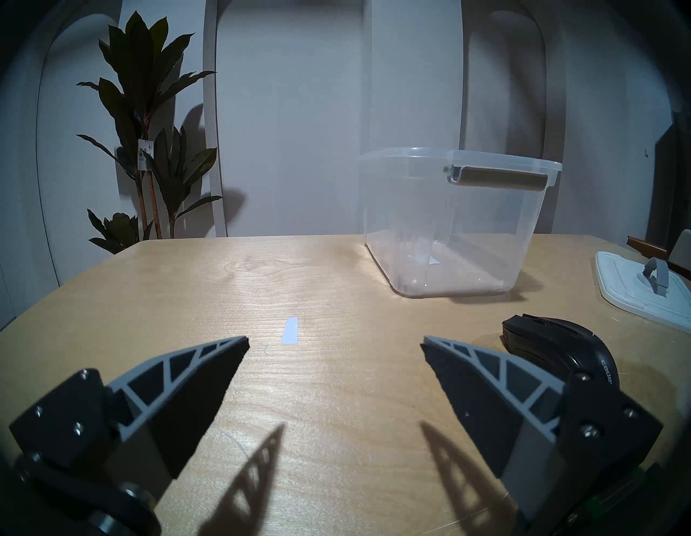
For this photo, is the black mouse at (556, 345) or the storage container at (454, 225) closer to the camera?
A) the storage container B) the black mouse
B
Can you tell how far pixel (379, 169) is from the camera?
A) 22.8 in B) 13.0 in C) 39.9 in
B
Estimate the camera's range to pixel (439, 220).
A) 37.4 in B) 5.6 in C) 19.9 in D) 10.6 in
D
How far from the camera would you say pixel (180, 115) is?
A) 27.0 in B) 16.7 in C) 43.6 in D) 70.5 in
C
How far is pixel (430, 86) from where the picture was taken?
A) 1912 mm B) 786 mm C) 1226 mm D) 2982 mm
C
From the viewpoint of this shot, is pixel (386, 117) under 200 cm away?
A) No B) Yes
B
